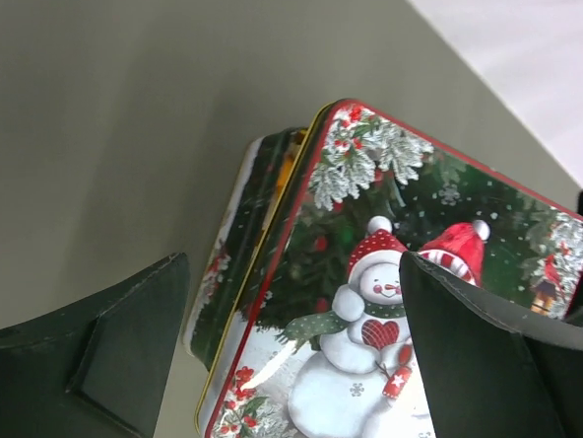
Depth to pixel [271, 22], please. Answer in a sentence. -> Pixel [271, 22] sits about 298 millimetres away.
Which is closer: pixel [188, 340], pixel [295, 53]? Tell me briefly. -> Pixel [188, 340].
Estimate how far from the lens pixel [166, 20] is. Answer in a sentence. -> It's about 252 millimetres away.
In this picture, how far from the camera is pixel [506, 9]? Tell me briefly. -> Maybe 374 millimetres.
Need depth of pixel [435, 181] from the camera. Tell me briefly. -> Somewhere near 184 millimetres.
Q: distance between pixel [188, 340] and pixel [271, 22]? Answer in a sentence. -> I'd say 245 millimetres.
